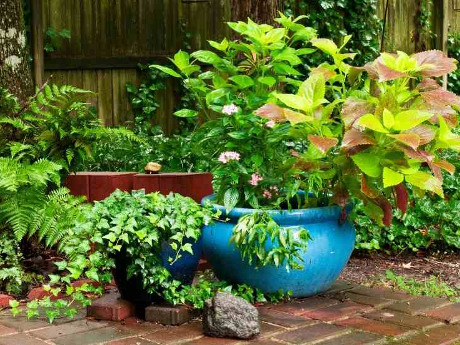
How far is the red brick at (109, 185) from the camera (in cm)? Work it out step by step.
Edges: (89, 186), (133, 186)
True size ≈ 27.6 cm
Apparent size = 133 - 89 = 44 px
Focal length ≈ 730 px
Depth = focal length * true size / apparent size = 730 * 27.6 / 44 = 457.9 cm
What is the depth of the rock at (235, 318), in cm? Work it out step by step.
Edges: (203, 315), (259, 315)
True size ≈ 24.7 cm
Apparent size = 259 - 203 = 56 px
Depth = focal length * true size / apparent size = 730 * 24.7 / 56 = 322.0 cm
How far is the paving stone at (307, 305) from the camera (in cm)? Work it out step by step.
Edges: (270, 310), (338, 301)
True size ≈ 35.2 cm
Apparent size = sqrt((338 - 270)^2 + (310 - 301)^2) = 69 px
Depth = focal length * true size / apparent size = 730 * 35.2 / 69 = 372.4 cm
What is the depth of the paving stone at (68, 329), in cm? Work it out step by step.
Edges: (34, 335), (102, 322)
True size ≈ 31.3 cm
Apparent size = sqrt((102 - 34)^2 + (335 - 322)^2) = 69 px
Depth = focal length * true size / apparent size = 730 * 31.3 / 69 = 331.1 cm
